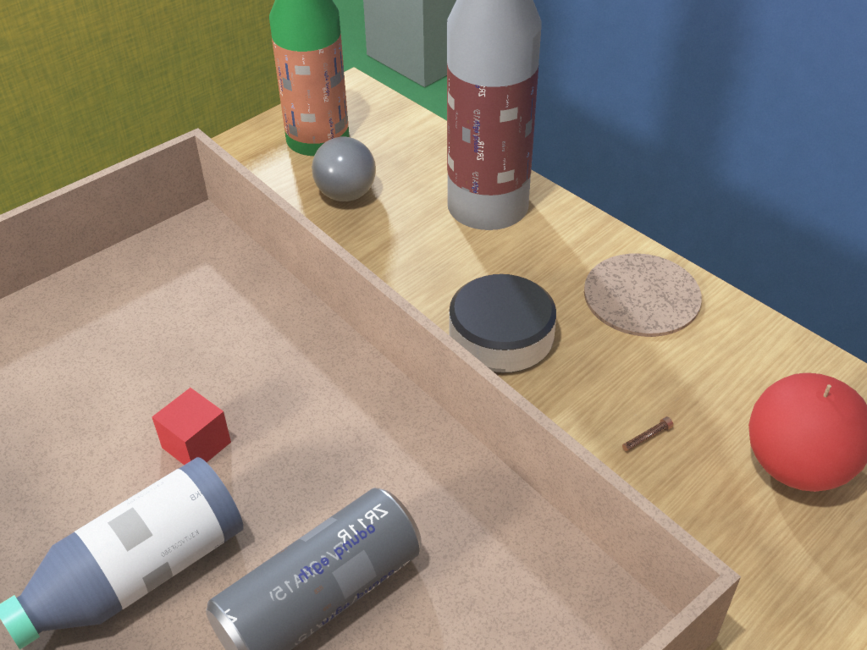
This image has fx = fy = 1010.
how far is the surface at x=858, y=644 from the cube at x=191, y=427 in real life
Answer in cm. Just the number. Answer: 46.2
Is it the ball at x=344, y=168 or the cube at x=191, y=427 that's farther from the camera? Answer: ball
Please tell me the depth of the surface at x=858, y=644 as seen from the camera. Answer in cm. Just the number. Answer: 63.6
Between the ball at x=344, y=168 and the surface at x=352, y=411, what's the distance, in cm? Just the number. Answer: 25.0
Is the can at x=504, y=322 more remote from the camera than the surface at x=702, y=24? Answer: No.
